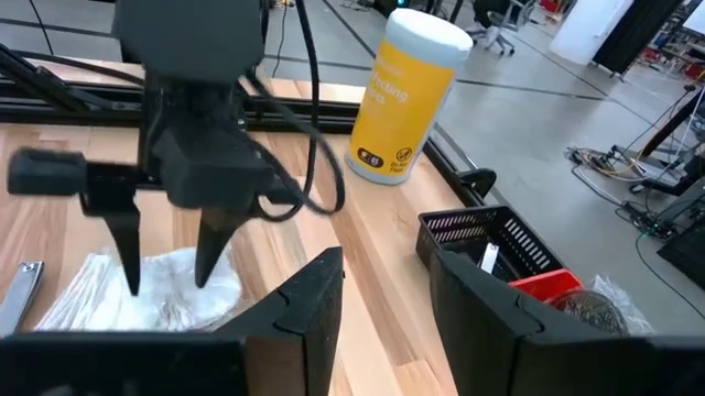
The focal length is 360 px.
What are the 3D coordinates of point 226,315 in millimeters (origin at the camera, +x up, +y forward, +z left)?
(-101, 314, 111)

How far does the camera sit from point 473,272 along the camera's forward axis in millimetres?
86

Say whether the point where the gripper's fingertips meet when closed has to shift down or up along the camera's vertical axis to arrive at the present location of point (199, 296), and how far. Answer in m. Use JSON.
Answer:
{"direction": "down", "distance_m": 0.064}

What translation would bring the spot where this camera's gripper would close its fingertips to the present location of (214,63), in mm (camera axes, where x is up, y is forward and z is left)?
(83, 61, 76)

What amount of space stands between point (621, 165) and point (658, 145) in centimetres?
34.5

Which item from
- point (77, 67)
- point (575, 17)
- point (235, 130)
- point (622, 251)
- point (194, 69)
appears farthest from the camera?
point (575, 17)

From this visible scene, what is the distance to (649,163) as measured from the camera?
311.0cm

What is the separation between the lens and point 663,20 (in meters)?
4.864

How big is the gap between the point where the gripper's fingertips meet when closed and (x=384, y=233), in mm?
350

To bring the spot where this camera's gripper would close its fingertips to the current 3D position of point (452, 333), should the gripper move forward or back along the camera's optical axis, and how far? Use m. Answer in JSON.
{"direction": "back", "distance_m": 0.022}

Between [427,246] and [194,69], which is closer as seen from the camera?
[194,69]

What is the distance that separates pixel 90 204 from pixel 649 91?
7303 mm

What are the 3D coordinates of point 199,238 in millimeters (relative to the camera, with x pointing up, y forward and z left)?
(-32, 293, 125)

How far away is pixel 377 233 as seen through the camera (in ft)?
1.486

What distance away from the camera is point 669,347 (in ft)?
0.116

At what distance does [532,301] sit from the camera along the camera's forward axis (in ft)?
0.233

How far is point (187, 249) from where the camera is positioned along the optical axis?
1.100ft

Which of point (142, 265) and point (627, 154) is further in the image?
point (627, 154)

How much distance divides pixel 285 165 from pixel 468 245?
0.272 m

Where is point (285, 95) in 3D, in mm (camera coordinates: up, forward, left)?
(185, 634, 118)

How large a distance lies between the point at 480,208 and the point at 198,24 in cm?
39.0

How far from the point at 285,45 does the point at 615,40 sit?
5097 mm

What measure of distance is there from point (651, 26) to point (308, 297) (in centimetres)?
685.4

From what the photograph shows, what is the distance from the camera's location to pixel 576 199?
8.346 feet

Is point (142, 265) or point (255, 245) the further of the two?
point (255, 245)

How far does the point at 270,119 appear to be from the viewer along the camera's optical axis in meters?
0.544

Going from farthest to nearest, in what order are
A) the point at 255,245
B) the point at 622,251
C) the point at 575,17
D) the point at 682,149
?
the point at 575,17 > the point at 682,149 > the point at 622,251 > the point at 255,245
